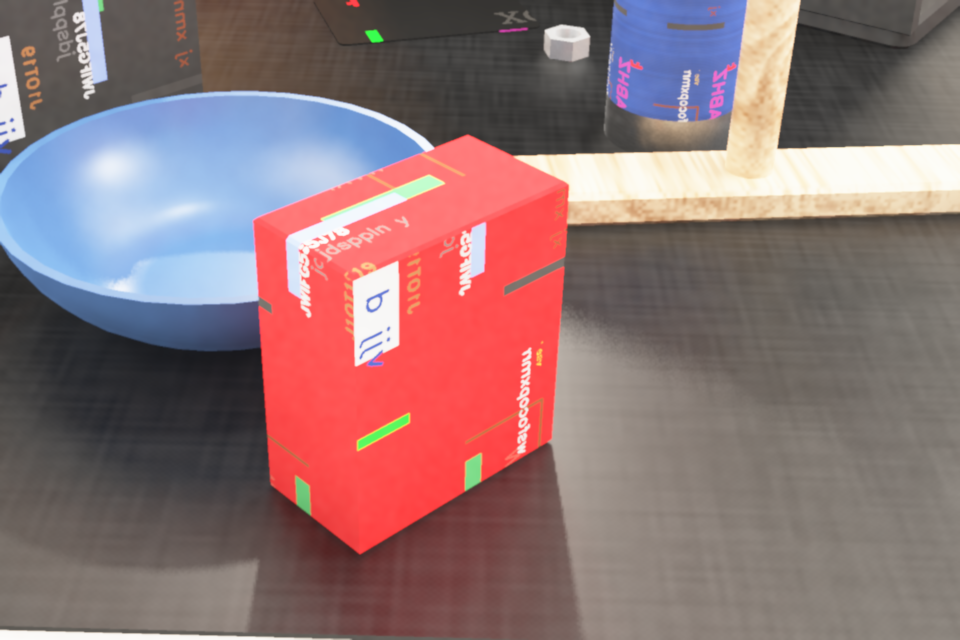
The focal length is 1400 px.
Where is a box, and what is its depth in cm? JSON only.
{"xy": [410, 334], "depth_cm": 29.4}
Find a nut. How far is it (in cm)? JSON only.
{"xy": [566, 43], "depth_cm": 55.3}
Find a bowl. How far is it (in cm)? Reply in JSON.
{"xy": [179, 205], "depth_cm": 43.1}
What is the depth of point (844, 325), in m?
0.40
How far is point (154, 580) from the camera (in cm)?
30.5
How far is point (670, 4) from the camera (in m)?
0.46
